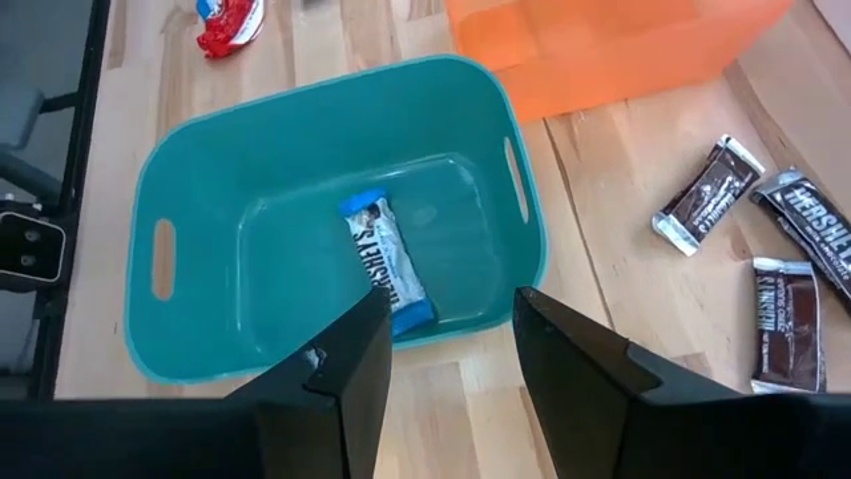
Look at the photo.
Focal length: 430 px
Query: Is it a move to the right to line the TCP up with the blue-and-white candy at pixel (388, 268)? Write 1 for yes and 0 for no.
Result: 0
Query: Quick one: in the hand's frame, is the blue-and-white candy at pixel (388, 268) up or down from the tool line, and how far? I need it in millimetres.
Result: 51 millimetres down.
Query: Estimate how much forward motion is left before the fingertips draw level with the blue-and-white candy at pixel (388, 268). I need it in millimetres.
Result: 136 millimetres.
